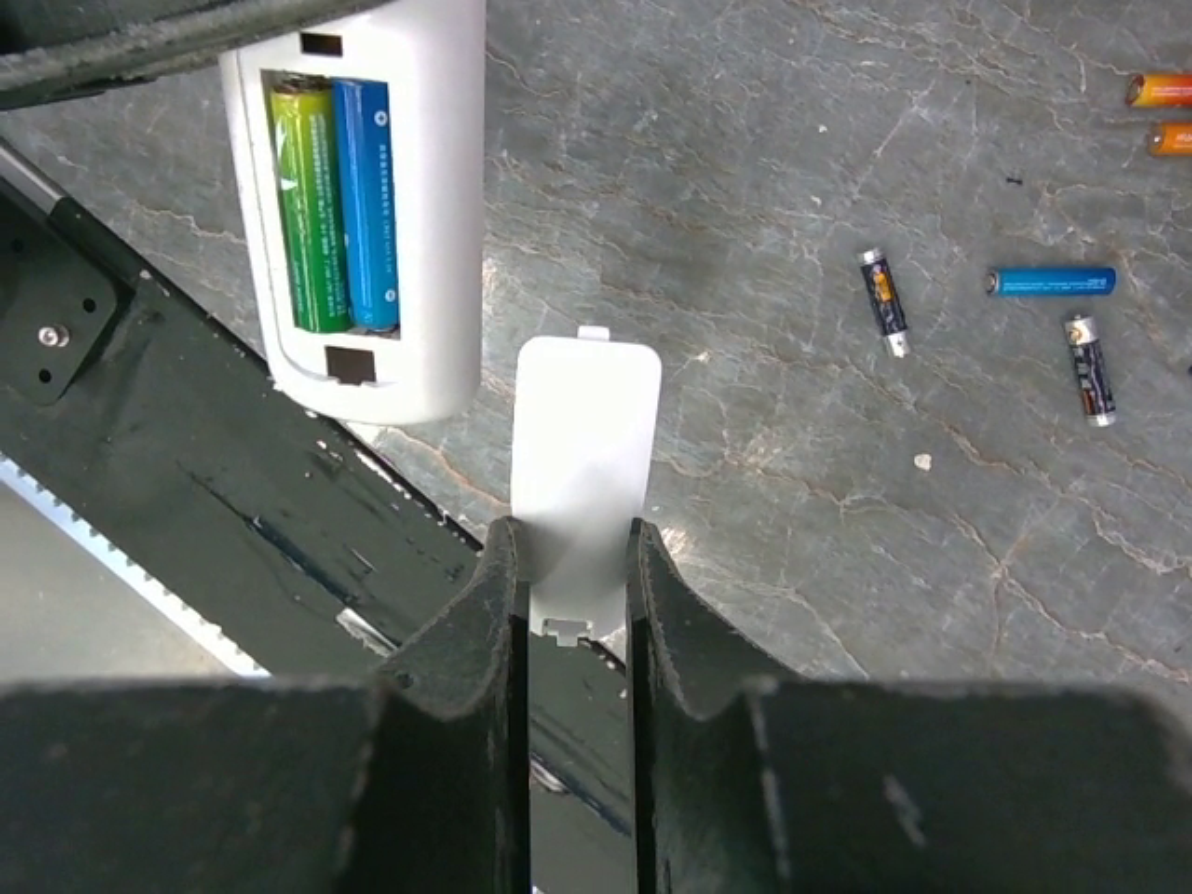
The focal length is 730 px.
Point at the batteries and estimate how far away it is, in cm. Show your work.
Location: (365, 196)
Opposite edges: (359, 83), (373, 330)
Span in the image = √((373 − 359)² + (330 − 83)²) = 247 px
Physical span ≈ 4.2 cm
Distance = focal length × physical span / span in the image = 730 × 4.2 / 247 = 12.4 cm
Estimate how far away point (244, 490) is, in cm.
32.8
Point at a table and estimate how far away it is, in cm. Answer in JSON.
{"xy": [801, 447], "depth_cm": 29.8}
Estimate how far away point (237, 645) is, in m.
0.34
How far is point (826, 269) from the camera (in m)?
0.28
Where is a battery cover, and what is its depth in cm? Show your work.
Location: (583, 427)
Opposite edges: (511, 479), (644, 492)
Span in the image = √((644 − 511)² + (492 − 479)²) = 134 px
Physical span ≈ 2.6 cm
Distance = focal length × physical span / span in the image = 730 × 2.6 / 134 = 14.2 cm
